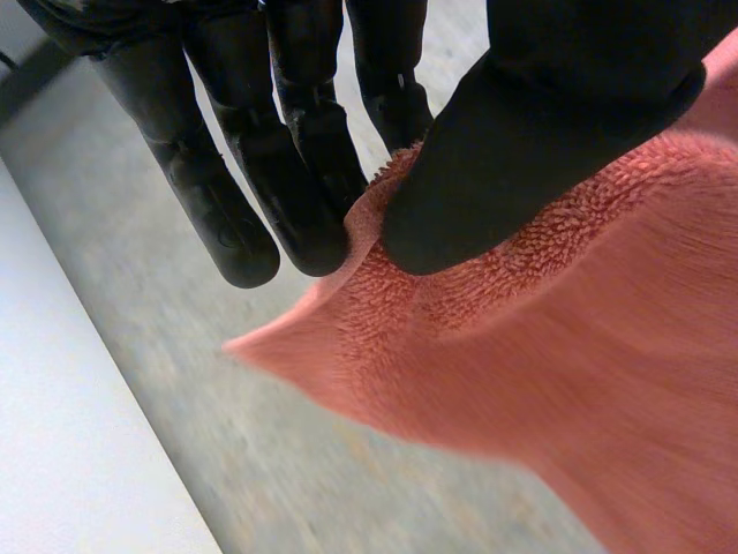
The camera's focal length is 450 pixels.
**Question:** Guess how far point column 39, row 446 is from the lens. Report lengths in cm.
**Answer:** 50.9cm.

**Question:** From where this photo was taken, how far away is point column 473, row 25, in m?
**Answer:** 0.664m.

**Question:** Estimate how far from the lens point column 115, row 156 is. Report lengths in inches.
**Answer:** 34.0in.

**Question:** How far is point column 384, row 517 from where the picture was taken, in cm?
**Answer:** 54.3cm.

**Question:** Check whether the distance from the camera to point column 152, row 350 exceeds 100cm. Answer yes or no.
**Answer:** No.

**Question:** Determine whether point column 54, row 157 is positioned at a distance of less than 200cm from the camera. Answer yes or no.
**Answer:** Yes.

